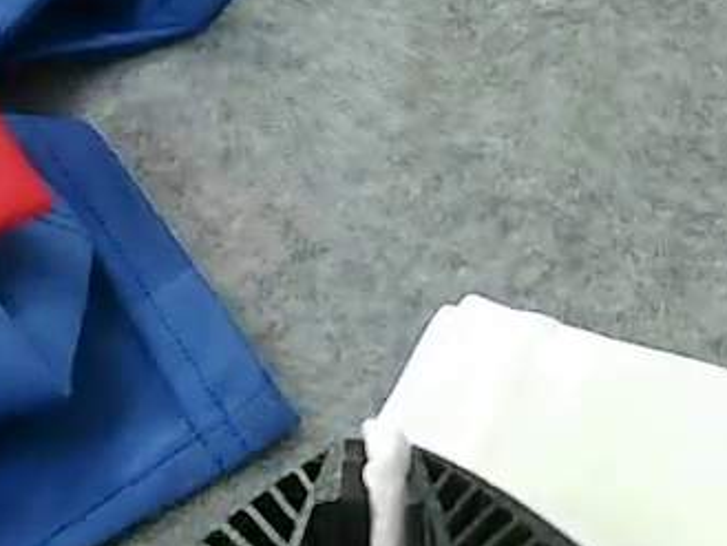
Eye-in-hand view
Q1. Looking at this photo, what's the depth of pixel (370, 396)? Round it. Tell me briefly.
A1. Around 0.21 m.

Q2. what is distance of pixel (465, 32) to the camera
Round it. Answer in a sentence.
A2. It's about 0.27 m away.

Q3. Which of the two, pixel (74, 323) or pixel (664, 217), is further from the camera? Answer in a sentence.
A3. The more distant is pixel (664, 217).

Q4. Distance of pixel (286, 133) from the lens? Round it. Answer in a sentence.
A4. It's roughly 0.25 m from the lens.

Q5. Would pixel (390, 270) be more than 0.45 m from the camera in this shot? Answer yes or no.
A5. No.

